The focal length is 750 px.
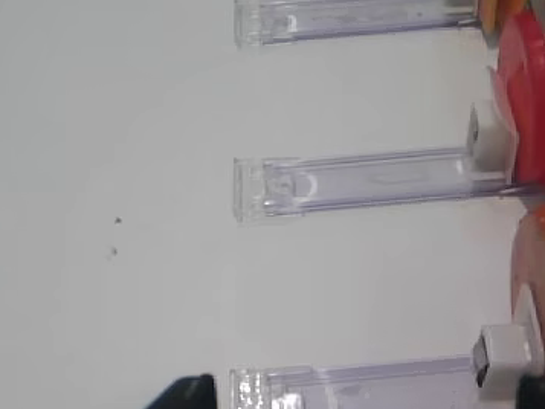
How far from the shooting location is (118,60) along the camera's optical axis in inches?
19.53

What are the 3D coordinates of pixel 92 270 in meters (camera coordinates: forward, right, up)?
(0.396, -0.091, -0.034)

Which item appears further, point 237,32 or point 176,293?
point 237,32

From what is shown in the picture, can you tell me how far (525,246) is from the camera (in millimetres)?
291

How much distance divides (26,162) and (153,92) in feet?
0.275

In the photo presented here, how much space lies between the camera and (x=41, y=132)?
46.3 centimetres

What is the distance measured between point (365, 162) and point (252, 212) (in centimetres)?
6.9

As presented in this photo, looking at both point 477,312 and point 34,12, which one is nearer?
point 477,312

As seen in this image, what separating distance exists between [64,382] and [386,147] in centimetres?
20.6

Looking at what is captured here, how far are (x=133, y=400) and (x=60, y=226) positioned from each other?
114 mm

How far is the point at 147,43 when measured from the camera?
50.2cm

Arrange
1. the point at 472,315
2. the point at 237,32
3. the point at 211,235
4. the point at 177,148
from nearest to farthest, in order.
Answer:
the point at 472,315, the point at 211,235, the point at 177,148, the point at 237,32

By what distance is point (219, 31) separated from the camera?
0.502 metres

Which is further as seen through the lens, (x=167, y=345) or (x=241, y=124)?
(x=241, y=124)

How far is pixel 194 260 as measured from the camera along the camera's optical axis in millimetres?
392

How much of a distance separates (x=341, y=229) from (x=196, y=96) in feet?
0.446

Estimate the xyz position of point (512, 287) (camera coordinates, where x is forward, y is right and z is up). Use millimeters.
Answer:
(323, 107, -37)

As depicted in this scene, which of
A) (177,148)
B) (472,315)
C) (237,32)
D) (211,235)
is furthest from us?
(237,32)

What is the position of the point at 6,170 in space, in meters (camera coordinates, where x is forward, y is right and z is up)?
(0.448, -0.149, 0.019)

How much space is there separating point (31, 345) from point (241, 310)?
3.97 inches

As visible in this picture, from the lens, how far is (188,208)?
0.413 metres

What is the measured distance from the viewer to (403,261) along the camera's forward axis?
0.373 m

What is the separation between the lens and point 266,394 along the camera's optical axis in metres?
0.340
